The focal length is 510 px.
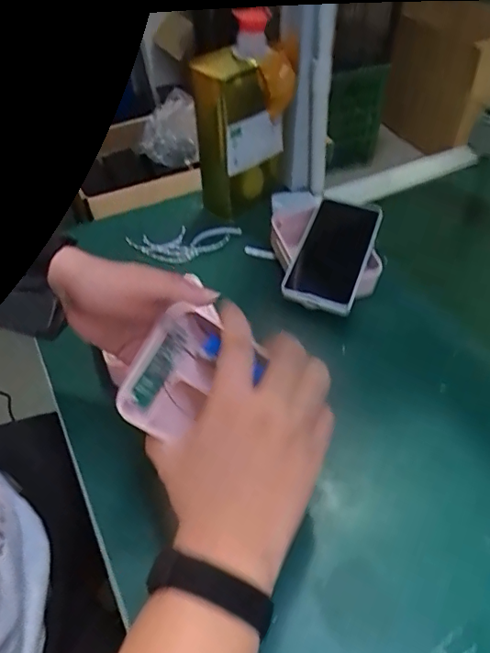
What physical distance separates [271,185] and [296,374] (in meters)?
0.46

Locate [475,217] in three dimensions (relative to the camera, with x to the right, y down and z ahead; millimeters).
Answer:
(348, -164, 776)

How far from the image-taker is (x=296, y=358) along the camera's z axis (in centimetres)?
35.3

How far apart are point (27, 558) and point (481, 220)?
73.2cm

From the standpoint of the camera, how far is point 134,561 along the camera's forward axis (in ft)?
1.42

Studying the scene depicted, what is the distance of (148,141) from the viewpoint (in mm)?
1604

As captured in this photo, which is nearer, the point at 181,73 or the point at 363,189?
the point at 363,189

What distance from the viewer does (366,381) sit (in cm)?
58.7

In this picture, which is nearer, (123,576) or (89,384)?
(123,576)

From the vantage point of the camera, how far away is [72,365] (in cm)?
55.2

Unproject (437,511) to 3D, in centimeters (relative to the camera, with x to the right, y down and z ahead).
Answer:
(16.7, 16.1, 44.7)

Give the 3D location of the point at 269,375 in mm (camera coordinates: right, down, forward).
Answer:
(16, 33, 345)

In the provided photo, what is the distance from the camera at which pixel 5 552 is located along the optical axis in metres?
0.43

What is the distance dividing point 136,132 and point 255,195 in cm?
105.5

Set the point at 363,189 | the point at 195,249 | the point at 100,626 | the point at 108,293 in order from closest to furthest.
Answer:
the point at 108,293 → the point at 100,626 → the point at 195,249 → the point at 363,189

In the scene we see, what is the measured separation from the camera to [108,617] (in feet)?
1.79

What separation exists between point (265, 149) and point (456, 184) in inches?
13.35

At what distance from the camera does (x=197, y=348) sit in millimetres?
403

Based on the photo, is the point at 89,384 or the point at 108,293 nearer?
the point at 108,293

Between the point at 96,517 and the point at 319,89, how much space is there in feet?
1.77

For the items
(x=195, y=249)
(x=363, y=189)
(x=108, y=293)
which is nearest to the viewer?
(x=108, y=293)

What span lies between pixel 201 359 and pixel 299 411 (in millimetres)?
98

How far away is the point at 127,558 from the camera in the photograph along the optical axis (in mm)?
433
